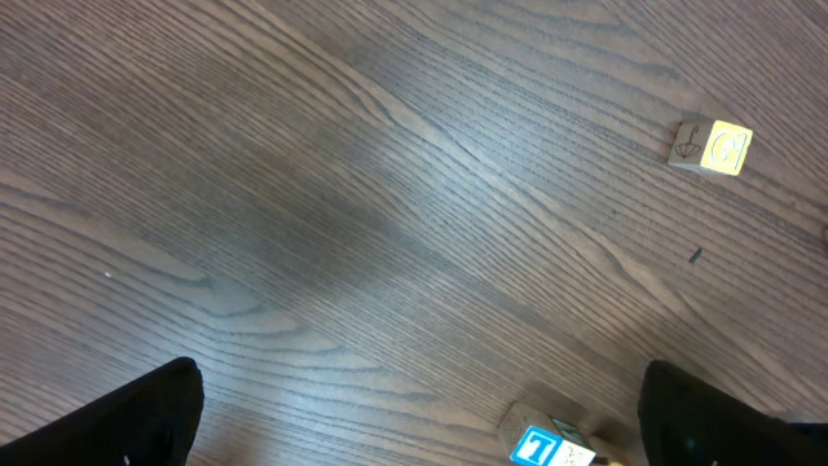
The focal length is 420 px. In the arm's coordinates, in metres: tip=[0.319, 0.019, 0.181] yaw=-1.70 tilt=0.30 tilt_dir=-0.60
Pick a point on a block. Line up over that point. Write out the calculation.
Block: pixel (708, 150)
Spot straight below the gripper: (375, 231)
Gap right in the picture ≈ 0.212 m
Gap up in the picture ≈ 0.056 m
Picture right, in the arm's axes = (cos(yaw), sin(yaw)) = (cos(-1.70), sin(-1.70)) = (-0.129, -0.992)
Picture up, in the arm's axes = (-sin(yaw), cos(yaw)) = (0.992, -0.129)
Move = gap right · picture right + gap up · picture up = 0.212 · (-0.129, -0.992) + 0.056 · (0.992, -0.129) = (0.028, -0.218) m
Target = tip + move = (0.319, 0.019) + (0.028, -0.218) = (0.347, -0.199) m
Length of the move = √(0.028² + (-0.218)²) = 0.220 m
Lined up before the move (within 0.02 m)? 0.220 ≥ 0.02, so no
